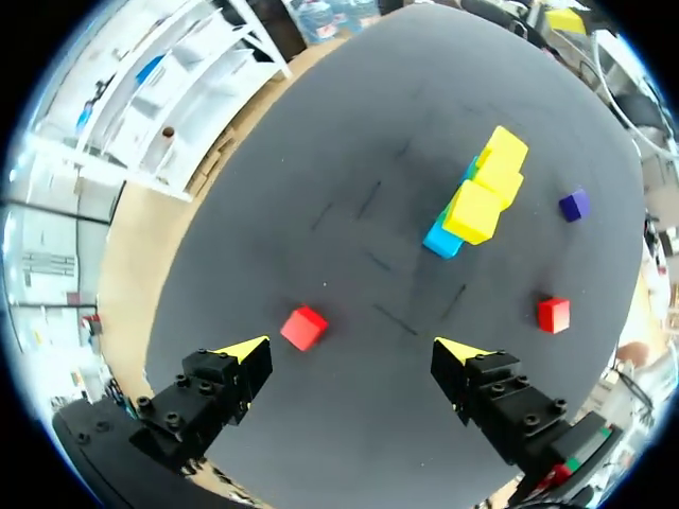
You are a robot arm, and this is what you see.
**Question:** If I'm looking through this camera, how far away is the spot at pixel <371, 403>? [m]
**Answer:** 0.205

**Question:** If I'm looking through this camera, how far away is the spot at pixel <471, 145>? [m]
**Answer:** 0.207

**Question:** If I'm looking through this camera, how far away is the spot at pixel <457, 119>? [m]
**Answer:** 0.212

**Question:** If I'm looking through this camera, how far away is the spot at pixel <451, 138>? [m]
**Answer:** 0.212

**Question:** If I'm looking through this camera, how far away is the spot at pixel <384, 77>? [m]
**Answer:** 0.235

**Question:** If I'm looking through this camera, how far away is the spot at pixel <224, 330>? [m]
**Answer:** 0.245

